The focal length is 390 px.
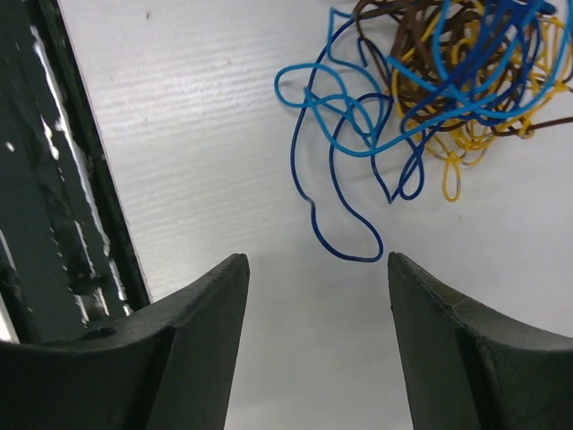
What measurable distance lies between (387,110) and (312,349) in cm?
12.0

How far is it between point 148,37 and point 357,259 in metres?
0.134

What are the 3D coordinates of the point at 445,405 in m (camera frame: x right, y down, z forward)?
(0.033, 0.039, 0.077)

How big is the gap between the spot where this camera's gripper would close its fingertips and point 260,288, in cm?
4.4

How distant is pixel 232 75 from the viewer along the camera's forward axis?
172mm

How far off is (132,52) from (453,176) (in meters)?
0.155

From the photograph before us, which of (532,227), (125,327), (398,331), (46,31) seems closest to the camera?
(125,327)

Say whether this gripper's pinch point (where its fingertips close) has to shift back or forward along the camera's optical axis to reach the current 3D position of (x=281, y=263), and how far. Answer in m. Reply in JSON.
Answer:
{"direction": "forward", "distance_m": 0.033}

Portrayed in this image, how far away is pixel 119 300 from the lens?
17.8 centimetres

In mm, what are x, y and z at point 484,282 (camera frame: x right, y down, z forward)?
(102, 35, 190)

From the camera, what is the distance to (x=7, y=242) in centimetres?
17.1

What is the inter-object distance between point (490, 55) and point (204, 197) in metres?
0.125

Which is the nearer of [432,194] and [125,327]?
[125,327]

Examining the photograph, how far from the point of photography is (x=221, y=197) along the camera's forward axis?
0.581 ft

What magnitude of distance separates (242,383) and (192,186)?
96 mm

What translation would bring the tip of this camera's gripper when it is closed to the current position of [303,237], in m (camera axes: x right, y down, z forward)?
(-0.004, -0.007, 0.032)

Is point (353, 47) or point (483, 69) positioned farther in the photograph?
point (353, 47)

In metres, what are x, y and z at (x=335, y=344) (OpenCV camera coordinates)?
(0.024, 0.063, 0.188)

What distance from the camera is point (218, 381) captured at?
0.103 meters

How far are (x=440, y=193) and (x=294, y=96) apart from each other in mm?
84

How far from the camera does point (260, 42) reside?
17.1 cm

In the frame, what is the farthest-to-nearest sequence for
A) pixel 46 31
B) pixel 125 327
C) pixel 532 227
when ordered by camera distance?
1. pixel 532 227
2. pixel 46 31
3. pixel 125 327

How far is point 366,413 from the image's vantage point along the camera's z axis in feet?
0.633

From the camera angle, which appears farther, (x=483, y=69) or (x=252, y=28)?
(x=252, y=28)

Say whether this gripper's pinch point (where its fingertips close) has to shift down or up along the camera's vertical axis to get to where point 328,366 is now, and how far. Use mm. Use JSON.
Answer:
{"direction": "down", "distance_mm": 58}

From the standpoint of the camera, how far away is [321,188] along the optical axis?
179mm

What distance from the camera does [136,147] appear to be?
0.567 ft
